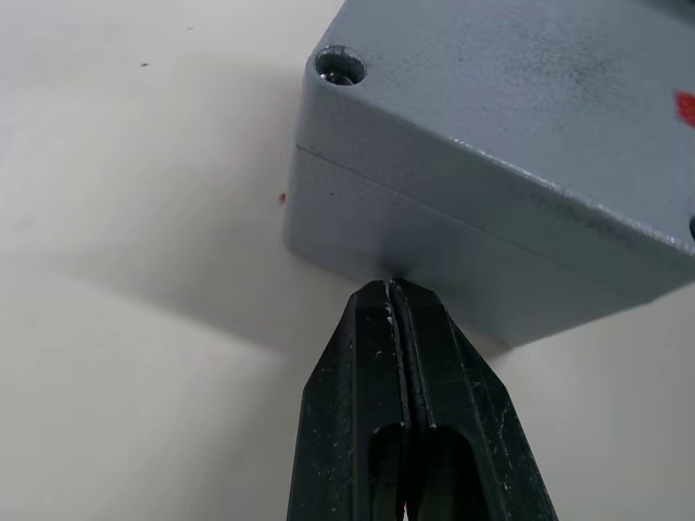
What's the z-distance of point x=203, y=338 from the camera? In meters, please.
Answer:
The camera is 0.094m from point x=203, y=338.
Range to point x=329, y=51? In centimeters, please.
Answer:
Close to 6.2cm.
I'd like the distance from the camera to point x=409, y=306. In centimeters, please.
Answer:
About 7.9cm from the camera.
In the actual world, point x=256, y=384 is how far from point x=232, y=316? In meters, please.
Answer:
Looks like 0.017m.
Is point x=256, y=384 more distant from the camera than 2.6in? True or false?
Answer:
True
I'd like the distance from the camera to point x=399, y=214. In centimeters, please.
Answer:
I'd estimate 7.5cm.
